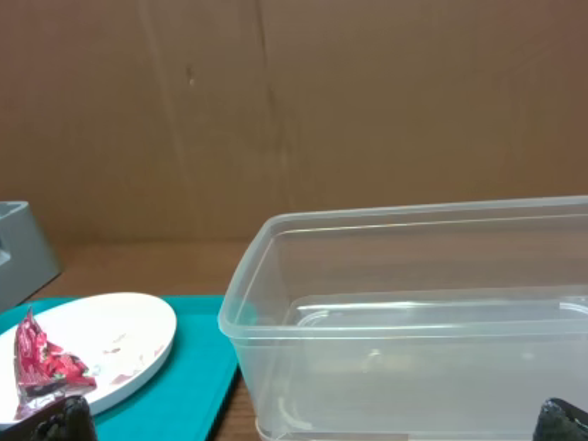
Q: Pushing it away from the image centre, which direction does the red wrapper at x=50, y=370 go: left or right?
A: left
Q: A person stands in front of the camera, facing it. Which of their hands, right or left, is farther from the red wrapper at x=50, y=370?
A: left
